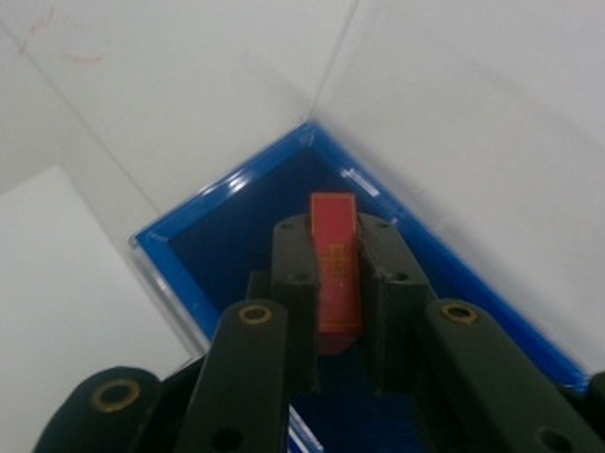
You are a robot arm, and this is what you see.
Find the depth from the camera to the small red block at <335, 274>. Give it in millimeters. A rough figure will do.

around 93 mm

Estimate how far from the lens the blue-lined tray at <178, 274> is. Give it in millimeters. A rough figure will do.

around 139 mm

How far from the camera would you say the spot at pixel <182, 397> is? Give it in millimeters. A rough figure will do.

around 64 mm

